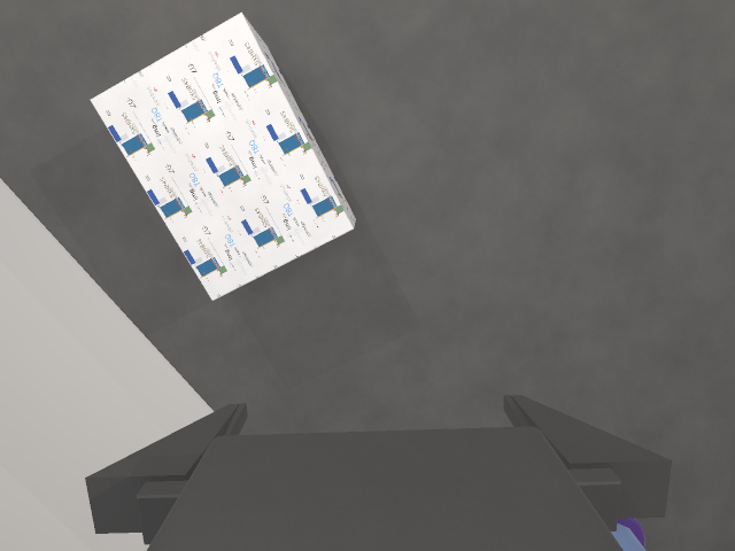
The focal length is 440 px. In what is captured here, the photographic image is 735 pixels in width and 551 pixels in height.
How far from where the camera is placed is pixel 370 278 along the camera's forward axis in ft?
1.567

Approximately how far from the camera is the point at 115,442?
147.9cm

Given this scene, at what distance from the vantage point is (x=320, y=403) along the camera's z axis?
509mm

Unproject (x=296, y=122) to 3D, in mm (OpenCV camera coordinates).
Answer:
(-57, -123, 355)

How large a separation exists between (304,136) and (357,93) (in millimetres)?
112

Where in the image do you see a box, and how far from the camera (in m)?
[226,157], 0.360 m

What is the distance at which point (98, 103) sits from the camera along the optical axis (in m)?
0.351

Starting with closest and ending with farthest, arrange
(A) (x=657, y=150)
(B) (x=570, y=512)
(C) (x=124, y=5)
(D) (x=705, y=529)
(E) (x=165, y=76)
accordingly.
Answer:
(B) (x=570, y=512) → (E) (x=165, y=76) → (C) (x=124, y=5) → (A) (x=657, y=150) → (D) (x=705, y=529)

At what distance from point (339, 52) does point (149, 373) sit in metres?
1.317

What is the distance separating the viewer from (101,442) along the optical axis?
147.9 cm

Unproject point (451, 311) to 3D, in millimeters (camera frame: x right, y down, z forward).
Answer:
(93, 40, 486)

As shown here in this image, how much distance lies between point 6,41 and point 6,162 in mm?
114

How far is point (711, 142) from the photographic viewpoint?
0.448m

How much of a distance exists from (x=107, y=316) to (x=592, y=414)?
4.536ft

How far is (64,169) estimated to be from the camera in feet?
1.480

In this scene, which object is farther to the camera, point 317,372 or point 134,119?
point 317,372

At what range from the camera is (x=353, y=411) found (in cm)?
51.2
